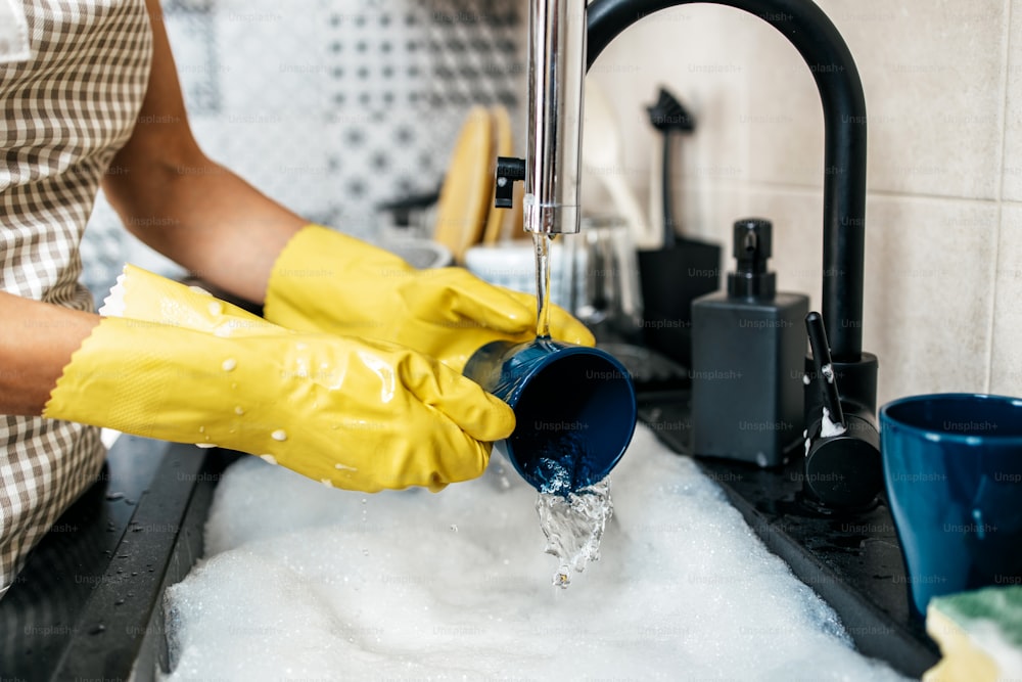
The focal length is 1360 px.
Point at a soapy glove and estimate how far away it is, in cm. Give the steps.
Pixel: (276, 392)
Endpoints: (80, 351), (505, 437)
Apparent size = √((505 - 80)² + (437 - 351)²) = 434 px
True size ≈ 25.4 cm
Distance = focal length × true size / apparent size = 1360 × 25.4 / 434 = 79.6 cm
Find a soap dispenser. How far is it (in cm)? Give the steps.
Pixel: (748, 359)
Endpoints: (746, 461), (754, 218)
Apparent size = √((754 - 746)² + (461 - 218)²) = 243 px
True size ≈ 16.8 cm
Distance = focal length × true size / apparent size = 1360 × 16.8 / 243 = 94.0 cm
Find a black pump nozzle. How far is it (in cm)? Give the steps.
Pixel: (752, 260)
Endpoints: (751, 298), (753, 218)
Apparent size = √((753 - 751)² + (298 - 218)²) = 80 px
True size ≈ 5.5 cm
Distance = focal length × true size / apparent size = 1360 × 5.5 / 80 = 93.5 cm
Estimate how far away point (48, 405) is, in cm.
76.9
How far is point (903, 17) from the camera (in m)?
0.92
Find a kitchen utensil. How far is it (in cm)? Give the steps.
Pixel: (676, 252)
Endpoints: (665, 90), (676, 360)
Apparent size = √((676 - 665)² + (360 - 90)²) = 270 px
True size ≈ 25.4 cm
Distance = focal length × true size / apparent size = 1360 × 25.4 / 270 = 127.9 cm
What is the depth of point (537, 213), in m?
0.80
